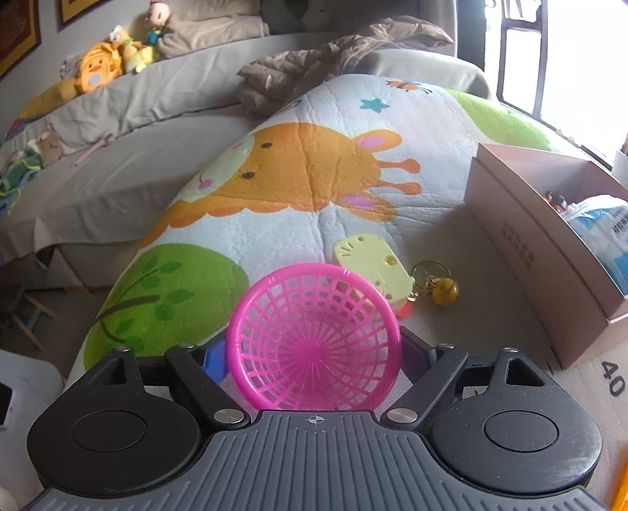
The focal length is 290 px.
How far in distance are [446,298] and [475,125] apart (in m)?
0.34

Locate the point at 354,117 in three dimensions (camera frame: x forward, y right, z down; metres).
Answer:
(0.385, 0.057, -0.203)

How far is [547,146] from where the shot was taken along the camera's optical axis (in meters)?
0.33

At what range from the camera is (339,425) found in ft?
0.19

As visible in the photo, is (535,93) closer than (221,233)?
No

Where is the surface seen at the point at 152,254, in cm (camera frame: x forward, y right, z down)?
(24.7, -15.3, -0.5)

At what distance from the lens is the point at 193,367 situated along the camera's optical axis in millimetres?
80

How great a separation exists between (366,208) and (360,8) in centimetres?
121.4

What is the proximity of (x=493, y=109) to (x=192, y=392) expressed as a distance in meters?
0.56

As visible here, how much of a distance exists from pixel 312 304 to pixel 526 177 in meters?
0.28

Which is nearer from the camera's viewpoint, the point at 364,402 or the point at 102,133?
the point at 364,402

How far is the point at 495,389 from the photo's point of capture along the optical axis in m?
0.06

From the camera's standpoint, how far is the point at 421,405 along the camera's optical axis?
0.07m

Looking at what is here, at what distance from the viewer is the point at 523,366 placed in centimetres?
7.2

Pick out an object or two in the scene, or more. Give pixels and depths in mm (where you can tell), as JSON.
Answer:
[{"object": "pale yellow cheese-shaped toy", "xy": [373, 263], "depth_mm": 181}, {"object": "yellow bell keyring", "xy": [444, 293]}, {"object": "round pink plastic basket", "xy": [314, 338]}]

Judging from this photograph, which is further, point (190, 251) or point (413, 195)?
point (413, 195)

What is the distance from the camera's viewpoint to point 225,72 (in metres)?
0.97

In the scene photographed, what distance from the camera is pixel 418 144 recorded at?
0.36 m
